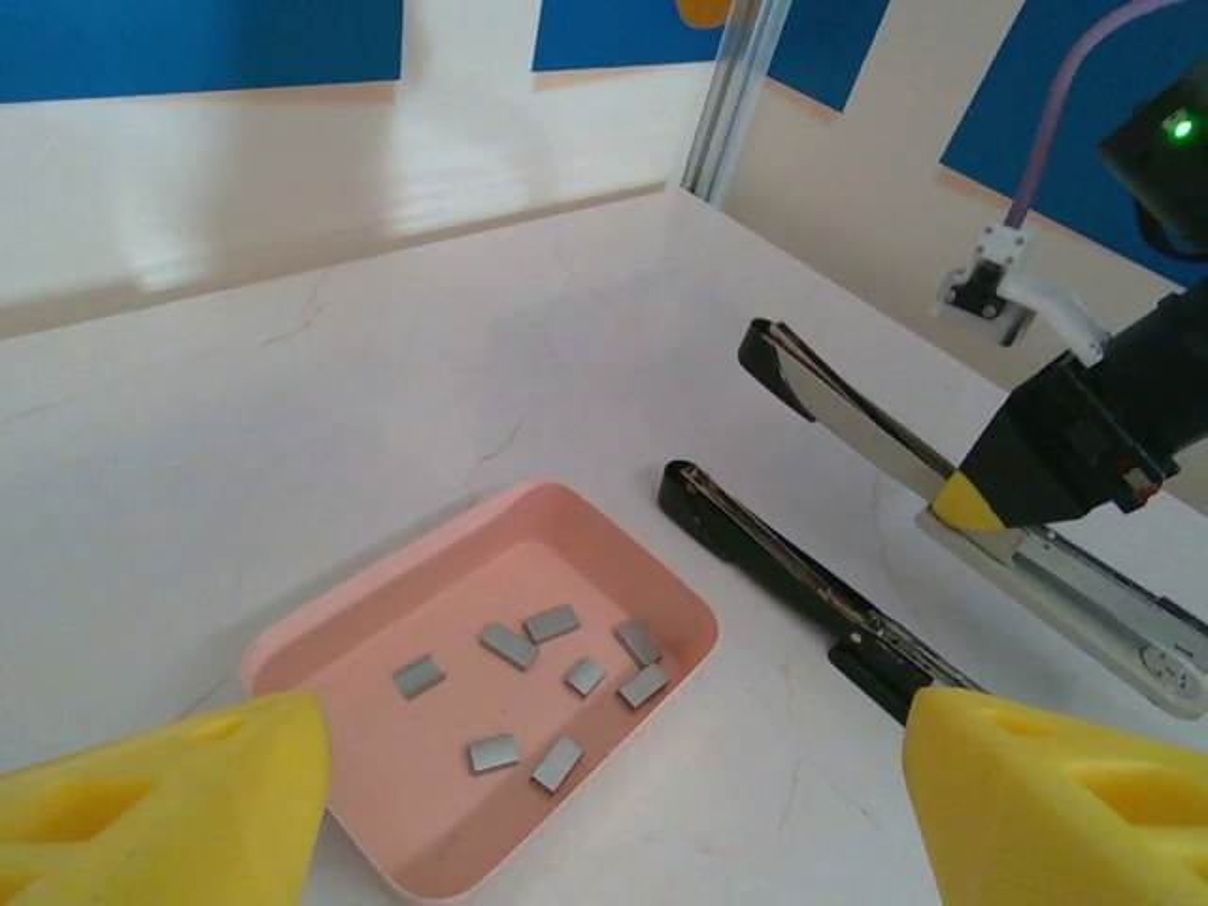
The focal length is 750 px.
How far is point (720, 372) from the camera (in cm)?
57.9
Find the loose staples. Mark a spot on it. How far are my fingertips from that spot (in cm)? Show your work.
Where the fingertips would meet: pixel (617, 727), depth ≈ 9.4 cm
Loose staples: pixel (552, 621), depth ≈ 37.5 cm
Ahead = object depth − fingertip depth = 37.5 − 9.4 = 28.1 cm
Right of the fingertips ≈ -2.8 cm
Down from the fingertips ≈ 5.1 cm
Distance = √(ahead² + right² + down²) = √(28.1² + (-2.8)² + 5.1²) = 28.7 cm
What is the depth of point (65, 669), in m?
0.310
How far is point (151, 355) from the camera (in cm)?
45.4
